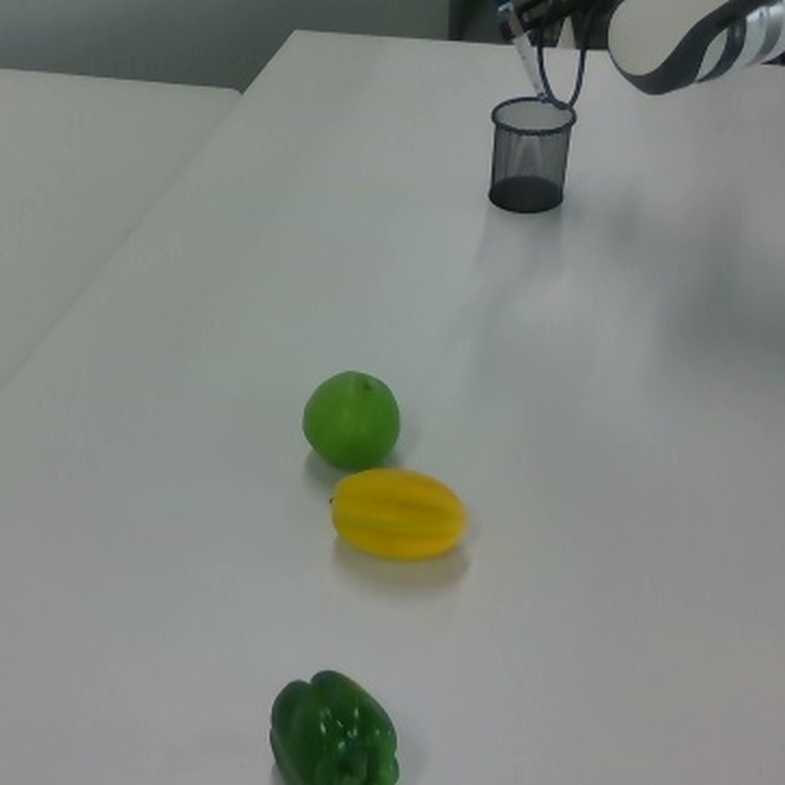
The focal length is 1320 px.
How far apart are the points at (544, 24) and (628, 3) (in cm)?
24.6
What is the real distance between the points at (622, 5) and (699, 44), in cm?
7.9
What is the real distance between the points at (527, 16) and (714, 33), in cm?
27.3
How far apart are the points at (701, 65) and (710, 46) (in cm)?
2.3
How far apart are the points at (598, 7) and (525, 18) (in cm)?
7.3
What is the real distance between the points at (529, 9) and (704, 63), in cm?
25.2
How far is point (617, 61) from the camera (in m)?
1.14
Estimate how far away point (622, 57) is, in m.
1.13
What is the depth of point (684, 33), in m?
1.08
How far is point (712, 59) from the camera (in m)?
1.11
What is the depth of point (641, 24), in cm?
110.2
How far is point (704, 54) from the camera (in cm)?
109.5
